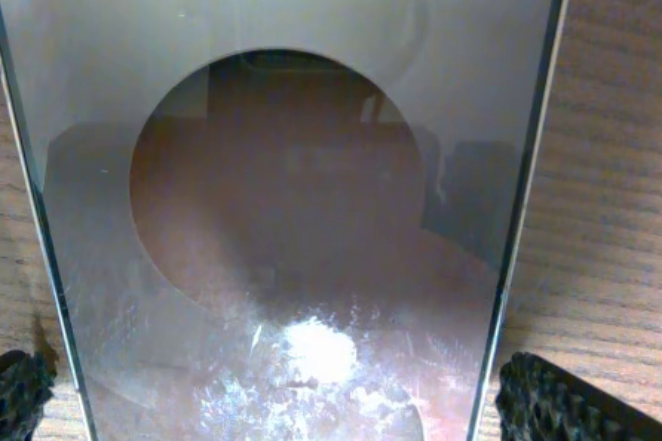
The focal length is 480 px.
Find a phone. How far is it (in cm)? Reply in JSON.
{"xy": [278, 97], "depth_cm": 7.1}
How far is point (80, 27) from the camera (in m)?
0.067
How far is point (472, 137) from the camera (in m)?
0.074
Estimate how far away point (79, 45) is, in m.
0.068
